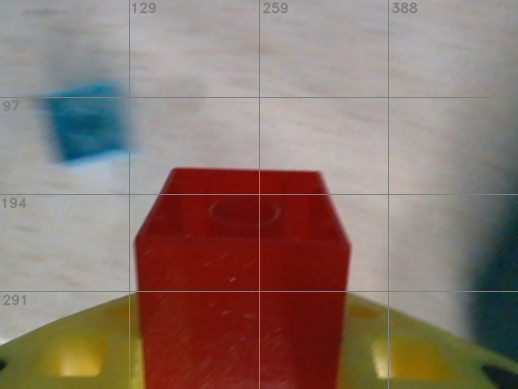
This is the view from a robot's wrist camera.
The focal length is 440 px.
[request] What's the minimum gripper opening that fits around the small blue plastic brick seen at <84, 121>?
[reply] 3.2 centimetres
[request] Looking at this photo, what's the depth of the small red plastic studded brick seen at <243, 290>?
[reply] 6.3 centimetres
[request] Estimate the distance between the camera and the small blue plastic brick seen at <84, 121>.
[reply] 18.4 centimetres
